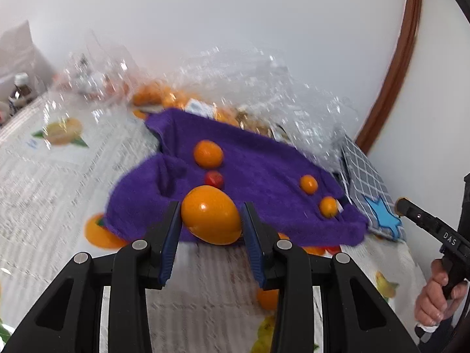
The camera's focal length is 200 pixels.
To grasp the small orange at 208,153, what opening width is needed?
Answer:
approximately 4.1 cm
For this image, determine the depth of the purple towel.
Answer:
approximately 32.9 cm
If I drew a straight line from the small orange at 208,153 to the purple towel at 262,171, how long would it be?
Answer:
approximately 11.6 cm
